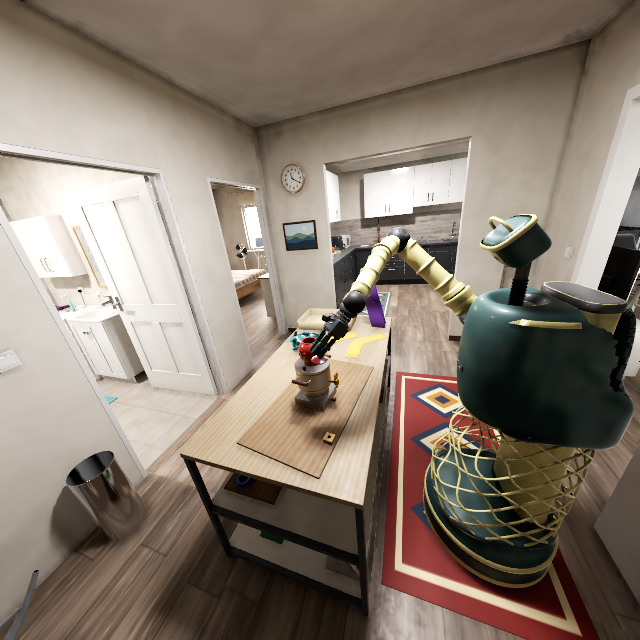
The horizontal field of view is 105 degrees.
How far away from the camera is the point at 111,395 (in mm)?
2702

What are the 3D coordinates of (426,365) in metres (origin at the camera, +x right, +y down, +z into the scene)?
(1.157, 0.494, 2.632)

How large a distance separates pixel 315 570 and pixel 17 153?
238.9 cm

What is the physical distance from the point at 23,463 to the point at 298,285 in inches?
110.29

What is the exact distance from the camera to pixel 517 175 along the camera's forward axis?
2.271 metres

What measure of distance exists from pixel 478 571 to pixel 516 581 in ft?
0.455

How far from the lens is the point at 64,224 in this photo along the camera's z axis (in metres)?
2.708

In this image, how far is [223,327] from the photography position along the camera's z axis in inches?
95.75

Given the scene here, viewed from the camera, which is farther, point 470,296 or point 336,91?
point 336,91

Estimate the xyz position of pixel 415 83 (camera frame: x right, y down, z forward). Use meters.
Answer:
(0.874, -2.165, 2.218)

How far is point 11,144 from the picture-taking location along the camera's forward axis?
3.609ft

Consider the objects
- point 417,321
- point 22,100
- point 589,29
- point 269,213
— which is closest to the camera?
point 22,100

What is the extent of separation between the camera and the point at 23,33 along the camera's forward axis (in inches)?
44.18

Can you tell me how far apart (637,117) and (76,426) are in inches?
149.15

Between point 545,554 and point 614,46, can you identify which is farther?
point 614,46

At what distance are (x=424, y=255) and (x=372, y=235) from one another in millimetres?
5064

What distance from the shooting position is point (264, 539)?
127.0 centimetres

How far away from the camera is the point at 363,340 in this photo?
169.6 cm

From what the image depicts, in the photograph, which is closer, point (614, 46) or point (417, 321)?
point (614, 46)

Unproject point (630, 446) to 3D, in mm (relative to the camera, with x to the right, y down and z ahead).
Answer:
(2038, 830, 1591)

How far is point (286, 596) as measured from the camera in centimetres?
111.0

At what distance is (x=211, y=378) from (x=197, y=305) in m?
0.779

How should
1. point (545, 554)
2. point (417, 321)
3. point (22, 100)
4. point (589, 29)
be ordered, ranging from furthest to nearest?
1. point (417, 321)
2. point (589, 29)
3. point (22, 100)
4. point (545, 554)
